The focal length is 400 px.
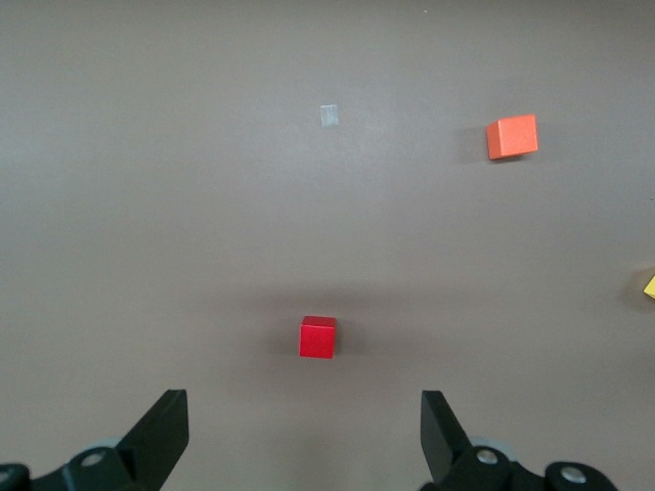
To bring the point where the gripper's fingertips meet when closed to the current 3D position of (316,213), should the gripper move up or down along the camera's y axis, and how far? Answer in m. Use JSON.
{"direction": "up", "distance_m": 0.118}

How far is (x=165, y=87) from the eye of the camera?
0.589m

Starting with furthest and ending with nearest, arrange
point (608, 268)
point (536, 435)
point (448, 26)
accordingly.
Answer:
1. point (536, 435)
2. point (608, 268)
3. point (448, 26)

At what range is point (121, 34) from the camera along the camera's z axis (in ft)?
1.905

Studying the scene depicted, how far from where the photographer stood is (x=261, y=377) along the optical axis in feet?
2.113

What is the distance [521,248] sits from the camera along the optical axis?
600 mm

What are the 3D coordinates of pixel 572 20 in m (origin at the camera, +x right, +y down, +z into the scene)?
(0.341, -0.324, 0.555)

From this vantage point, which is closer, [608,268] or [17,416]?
[608,268]

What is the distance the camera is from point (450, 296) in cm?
61.4

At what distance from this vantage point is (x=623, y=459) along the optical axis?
0.639m

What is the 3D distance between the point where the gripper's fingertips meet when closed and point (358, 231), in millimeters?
455

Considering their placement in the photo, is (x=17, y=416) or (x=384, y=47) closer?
(x=384, y=47)

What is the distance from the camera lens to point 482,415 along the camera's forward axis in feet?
2.093

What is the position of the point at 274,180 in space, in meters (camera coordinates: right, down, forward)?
(-0.085, -0.105, 0.601)

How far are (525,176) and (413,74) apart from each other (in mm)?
223

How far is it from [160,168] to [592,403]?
774mm

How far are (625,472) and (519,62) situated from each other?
2.192ft

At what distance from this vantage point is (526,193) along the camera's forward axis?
58.9 cm

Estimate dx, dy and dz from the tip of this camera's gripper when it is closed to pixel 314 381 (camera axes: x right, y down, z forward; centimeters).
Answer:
(-1.6, 15.0, 47.7)

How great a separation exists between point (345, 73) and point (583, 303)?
50.3 cm

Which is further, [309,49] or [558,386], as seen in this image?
[558,386]

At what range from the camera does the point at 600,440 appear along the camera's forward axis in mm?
636

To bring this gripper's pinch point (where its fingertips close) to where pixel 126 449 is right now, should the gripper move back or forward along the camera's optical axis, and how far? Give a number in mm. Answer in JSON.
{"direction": "back", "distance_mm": 50}

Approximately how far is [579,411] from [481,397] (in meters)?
0.159

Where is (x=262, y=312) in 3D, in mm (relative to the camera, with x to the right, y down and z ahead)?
(-108, 99, 630)

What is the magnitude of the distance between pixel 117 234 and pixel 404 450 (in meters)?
0.581

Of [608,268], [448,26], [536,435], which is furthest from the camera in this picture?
[536,435]
